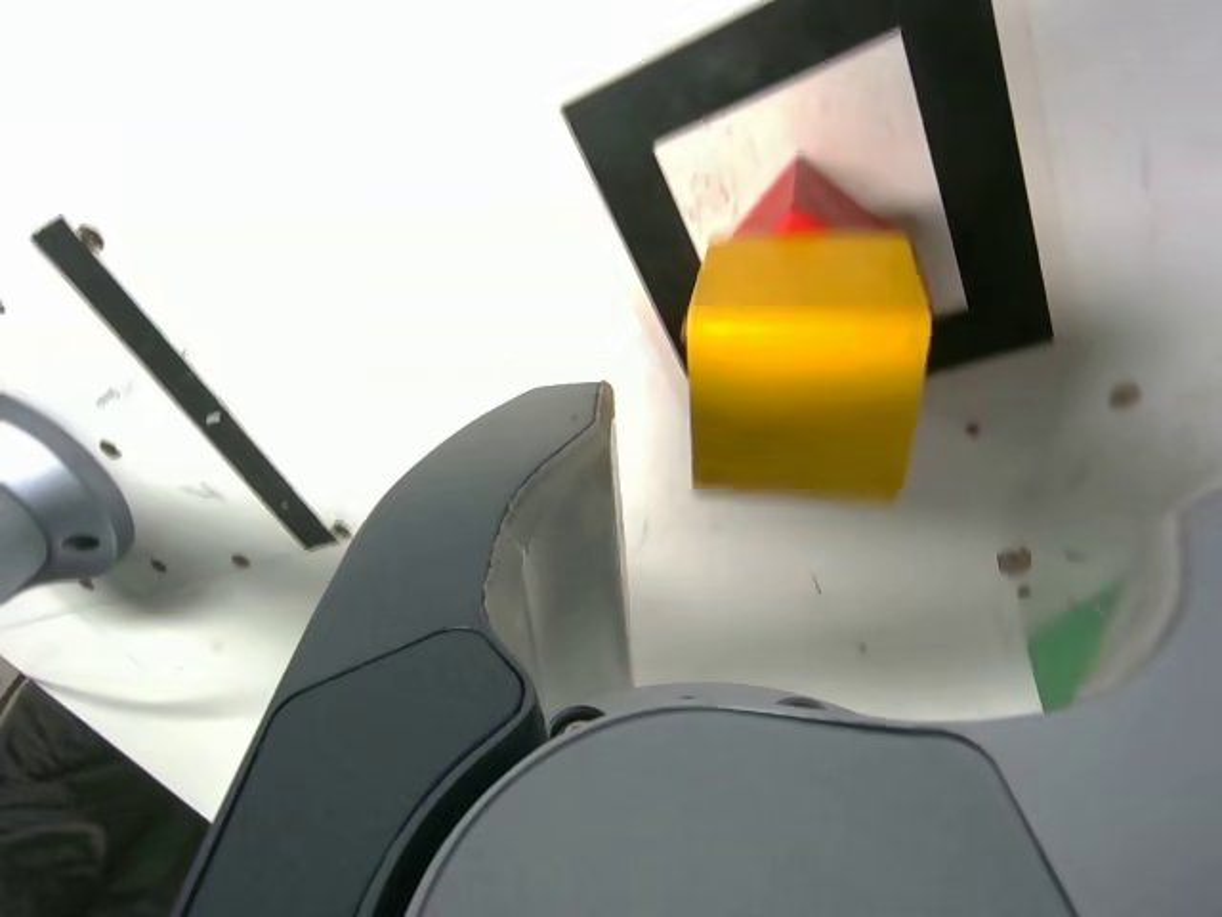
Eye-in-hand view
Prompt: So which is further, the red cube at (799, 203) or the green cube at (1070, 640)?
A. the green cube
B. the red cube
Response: A. the green cube

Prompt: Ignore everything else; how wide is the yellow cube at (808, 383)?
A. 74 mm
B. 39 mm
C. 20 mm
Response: B. 39 mm

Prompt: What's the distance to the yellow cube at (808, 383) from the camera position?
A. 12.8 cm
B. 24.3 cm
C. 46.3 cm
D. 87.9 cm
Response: A. 12.8 cm

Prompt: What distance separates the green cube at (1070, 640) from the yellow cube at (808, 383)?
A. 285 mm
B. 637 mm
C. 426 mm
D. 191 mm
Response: D. 191 mm

